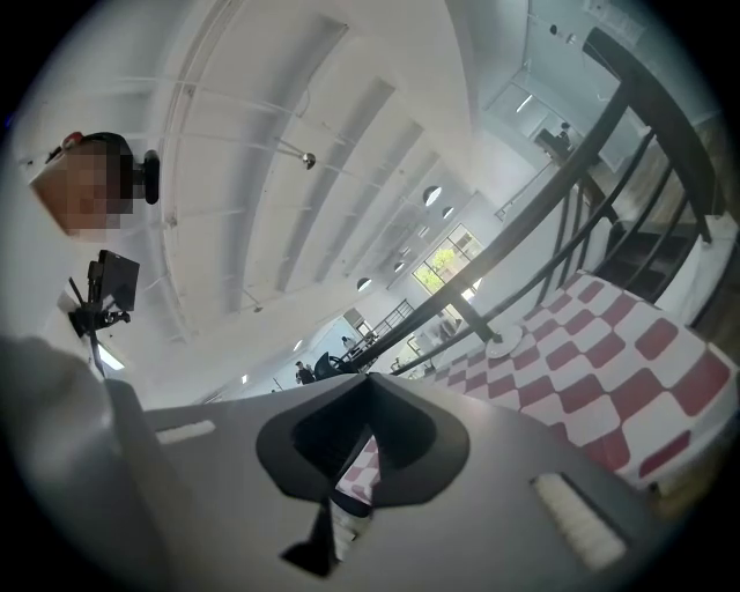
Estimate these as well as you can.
At which pixel can you see the distant plate, and how far away, in m? -> [504, 339], 0.6 m
How far away from the viewer does point [412, 163] sit? Use m. A rough figure will do. Reply in plain English. -> From where the picture was taken, point [412, 163] is about 4.4 m away.
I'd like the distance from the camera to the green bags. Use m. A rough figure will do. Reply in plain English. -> I can't see the green bags here.
What is the distance between the camera and point [489, 311]? Use m. A rough figure will do. Reply in plain English. -> Point [489, 311] lies at roughly 0.8 m from the camera.
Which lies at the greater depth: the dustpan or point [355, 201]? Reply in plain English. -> The camera can't see the dustpan from here.
